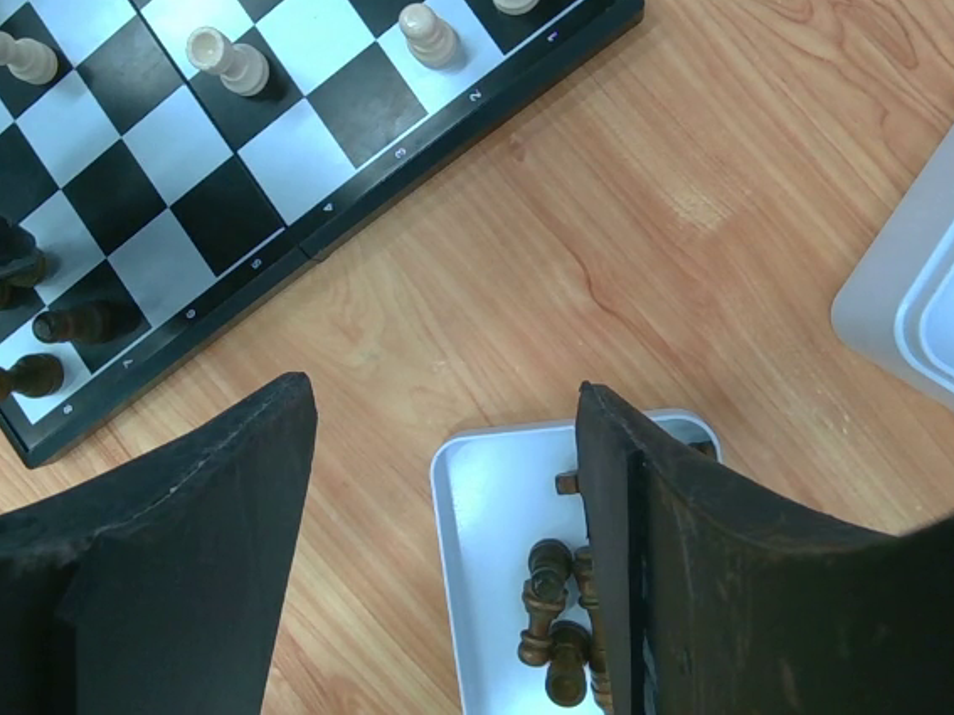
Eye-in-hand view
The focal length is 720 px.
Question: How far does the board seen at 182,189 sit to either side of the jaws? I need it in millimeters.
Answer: left by 99

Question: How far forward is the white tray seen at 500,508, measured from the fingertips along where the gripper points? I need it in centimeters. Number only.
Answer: 3.1

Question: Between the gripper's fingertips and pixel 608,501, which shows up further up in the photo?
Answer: the gripper's fingertips

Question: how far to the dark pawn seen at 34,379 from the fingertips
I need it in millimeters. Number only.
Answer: 191

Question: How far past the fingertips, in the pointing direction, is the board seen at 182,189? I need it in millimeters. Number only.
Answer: 117

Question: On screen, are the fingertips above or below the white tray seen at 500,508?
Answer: above

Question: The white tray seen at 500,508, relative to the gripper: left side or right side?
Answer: right

